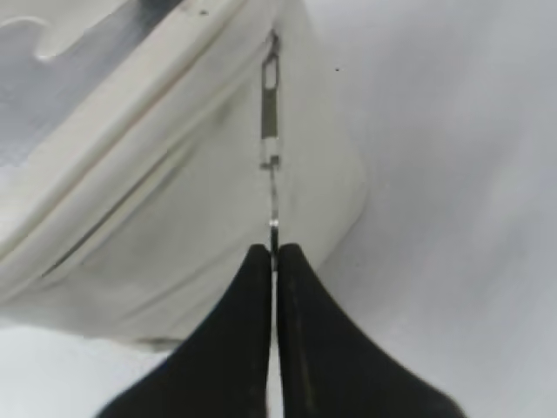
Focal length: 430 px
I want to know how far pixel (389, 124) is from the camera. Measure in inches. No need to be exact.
Close to 10 in.
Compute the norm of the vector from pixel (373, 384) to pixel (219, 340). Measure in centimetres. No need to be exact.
That's roughly 3 cm.
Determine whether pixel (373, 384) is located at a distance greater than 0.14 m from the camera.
no
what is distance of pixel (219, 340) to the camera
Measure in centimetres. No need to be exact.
It's about 8 cm away.
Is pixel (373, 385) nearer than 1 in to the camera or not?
no
